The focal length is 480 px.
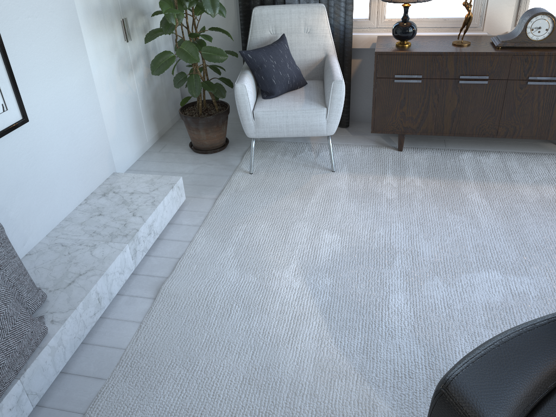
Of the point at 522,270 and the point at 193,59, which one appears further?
the point at 193,59

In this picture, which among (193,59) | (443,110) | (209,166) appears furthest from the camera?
(209,166)

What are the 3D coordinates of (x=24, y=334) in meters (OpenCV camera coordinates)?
(-0.76, 0.43, 1.44)

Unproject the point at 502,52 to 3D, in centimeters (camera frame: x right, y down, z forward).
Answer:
(116, -71, 249)

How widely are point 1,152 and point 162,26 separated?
119cm

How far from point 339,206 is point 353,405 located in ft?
3.68

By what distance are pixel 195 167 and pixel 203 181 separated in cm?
19

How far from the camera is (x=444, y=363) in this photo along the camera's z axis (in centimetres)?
156

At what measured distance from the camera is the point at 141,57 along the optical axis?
116 inches

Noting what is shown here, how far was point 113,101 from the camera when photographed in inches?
105

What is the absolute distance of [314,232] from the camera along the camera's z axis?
223 cm

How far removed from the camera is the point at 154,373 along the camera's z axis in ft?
5.19

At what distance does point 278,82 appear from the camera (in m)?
2.67

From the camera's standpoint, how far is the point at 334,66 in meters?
2.69

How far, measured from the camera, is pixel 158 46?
3.16 meters

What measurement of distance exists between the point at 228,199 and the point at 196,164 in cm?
51

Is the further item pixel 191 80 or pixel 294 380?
pixel 191 80

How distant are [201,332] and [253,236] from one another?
1.97 feet

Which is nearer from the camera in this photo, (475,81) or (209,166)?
(475,81)

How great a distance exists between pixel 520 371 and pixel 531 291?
0.89m

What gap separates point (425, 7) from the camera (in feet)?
9.62

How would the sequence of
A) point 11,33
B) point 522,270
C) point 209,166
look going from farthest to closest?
point 209,166 → point 522,270 → point 11,33

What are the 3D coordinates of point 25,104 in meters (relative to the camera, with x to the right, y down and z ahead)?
(-0.99, -0.33, 1.89)
